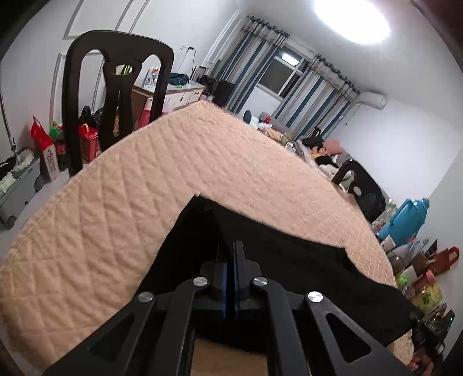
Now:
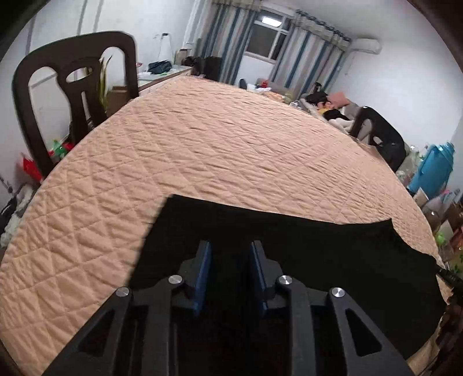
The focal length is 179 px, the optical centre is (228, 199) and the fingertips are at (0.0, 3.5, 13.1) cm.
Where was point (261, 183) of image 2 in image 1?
[253, 203]
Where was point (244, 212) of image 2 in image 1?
[240, 216]
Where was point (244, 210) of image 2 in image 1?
[240, 215]
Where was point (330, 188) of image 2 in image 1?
[301, 218]
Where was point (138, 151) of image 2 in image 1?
[173, 157]
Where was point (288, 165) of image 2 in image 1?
[273, 195]
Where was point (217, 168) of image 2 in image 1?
[225, 185]
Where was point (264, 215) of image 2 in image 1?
[252, 221]
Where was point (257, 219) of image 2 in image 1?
[246, 226]
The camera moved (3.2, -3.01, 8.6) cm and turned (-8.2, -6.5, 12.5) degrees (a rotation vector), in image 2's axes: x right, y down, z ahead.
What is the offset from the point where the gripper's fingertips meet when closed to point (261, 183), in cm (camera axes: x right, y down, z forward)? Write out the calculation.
In image 1: (253, 203)
Lens distortion: too large to triangulate
Depth ≈ 20.7 cm
Right of the camera = (x - centre x) × depth / focal length = (261 - 228) × 20.7 / 179 = 3.8 cm
Down from the camera = (y - centre y) × depth / focal length = (183 - 199) × 20.7 / 179 = -1.9 cm
Offset = (right, down, depth) - fingertips = (3.8, -1.9, 20.7) - (0.0, 3.5, 13.1) = (3.8, -5.4, 7.6) cm
If I closed now, would that point be between the fingertips? no
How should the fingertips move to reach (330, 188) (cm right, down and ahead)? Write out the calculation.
In image 1: (301, 218)
Lens distortion: too large to triangulate
Depth ≈ 24.8 cm
Right of the camera ≈ 16.0 cm
Down from the camera ≈ -1.7 cm
Offset = (right, down, depth) - fingertips = (16.0, -1.7, 24.8) - (0.0, 3.5, 13.1) = (16.0, -5.2, 11.7) cm
If I closed now, would that point be between the fingertips? no
